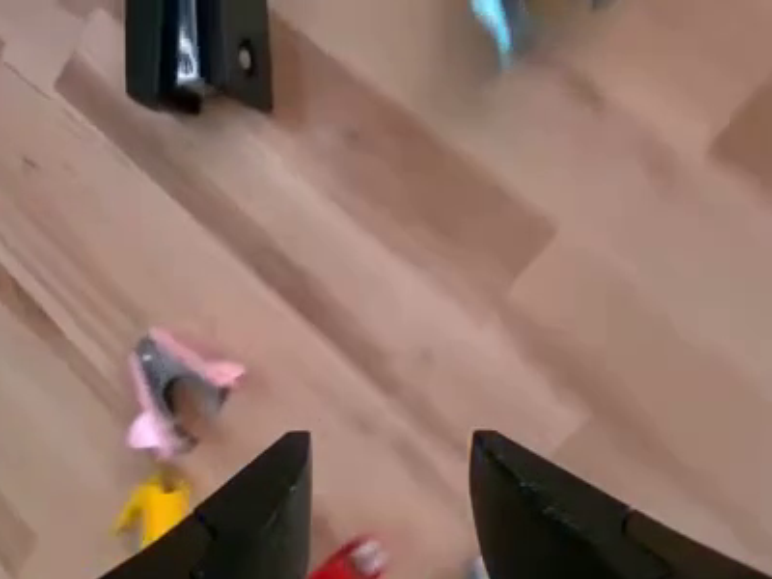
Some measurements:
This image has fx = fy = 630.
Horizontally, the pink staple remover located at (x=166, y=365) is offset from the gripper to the left.
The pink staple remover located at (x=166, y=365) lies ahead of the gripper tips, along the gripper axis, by 15.0 cm.
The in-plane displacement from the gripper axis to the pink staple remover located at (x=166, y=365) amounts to 8.5 cm to the left and 4.4 cm down.
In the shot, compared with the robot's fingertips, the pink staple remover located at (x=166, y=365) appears higher.
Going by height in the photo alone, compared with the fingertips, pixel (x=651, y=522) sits lower.
